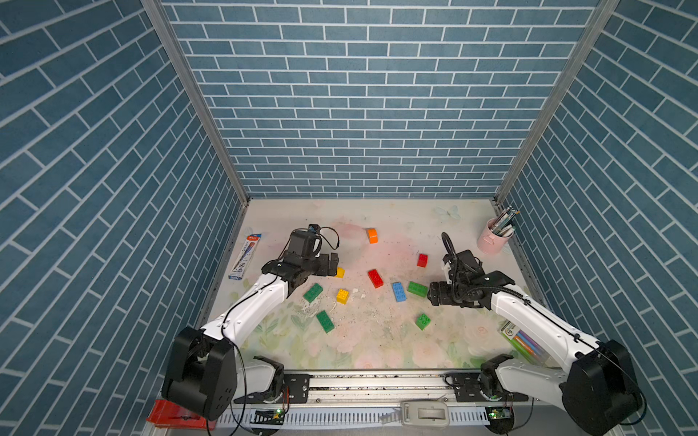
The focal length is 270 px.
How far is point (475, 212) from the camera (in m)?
1.225
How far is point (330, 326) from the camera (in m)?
0.857
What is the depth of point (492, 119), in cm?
97.8
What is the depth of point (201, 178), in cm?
94.4
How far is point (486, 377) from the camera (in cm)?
66.4
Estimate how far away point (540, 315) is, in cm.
50.0
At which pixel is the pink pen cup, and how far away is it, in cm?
(488, 242), 100.1 cm
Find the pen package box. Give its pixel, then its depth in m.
(248, 247), 1.046 m
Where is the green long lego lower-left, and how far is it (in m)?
(323, 317), 0.872 m
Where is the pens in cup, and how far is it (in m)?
(503, 225), 0.982 m
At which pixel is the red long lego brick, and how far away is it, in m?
(377, 281), 0.962 m
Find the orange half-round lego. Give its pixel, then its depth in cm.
(371, 232), 110.2 cm
